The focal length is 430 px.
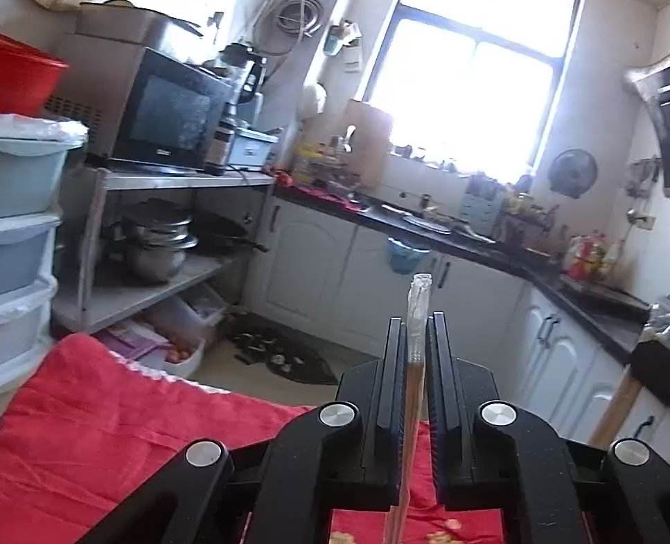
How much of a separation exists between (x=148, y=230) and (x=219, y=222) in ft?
2.36

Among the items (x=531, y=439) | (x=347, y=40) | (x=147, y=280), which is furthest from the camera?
(x=347, y=40)

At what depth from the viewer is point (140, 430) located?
17.98 inches

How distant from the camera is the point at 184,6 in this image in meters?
1.25

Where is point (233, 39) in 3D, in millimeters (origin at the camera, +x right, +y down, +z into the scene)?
(-489, -1010, 1667)

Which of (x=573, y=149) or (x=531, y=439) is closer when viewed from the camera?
(x=531, y=439)

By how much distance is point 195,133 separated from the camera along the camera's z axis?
3.490 ft

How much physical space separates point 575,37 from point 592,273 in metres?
1.47

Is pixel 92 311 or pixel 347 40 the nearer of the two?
pixel 92 311

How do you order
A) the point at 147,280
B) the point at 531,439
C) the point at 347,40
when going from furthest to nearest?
the point at 347,40
the point at 147,280
the point at 531,439

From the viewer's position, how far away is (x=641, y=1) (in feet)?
5.97

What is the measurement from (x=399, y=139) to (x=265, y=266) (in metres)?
1.08

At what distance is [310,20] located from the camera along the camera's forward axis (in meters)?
1.85

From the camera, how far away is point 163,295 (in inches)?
47.55

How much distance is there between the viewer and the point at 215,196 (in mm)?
1961

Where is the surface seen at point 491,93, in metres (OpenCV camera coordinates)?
(0.899, -1.049, 2.234)

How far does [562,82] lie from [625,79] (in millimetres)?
433

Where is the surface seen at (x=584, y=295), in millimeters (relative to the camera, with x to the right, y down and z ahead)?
(877, 98, 1335)

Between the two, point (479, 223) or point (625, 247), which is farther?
point (479, 223)

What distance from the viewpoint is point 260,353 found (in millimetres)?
1867

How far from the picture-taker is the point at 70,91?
0.79 meters

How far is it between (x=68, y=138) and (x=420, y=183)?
1955 millimetres

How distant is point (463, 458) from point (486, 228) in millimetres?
2333
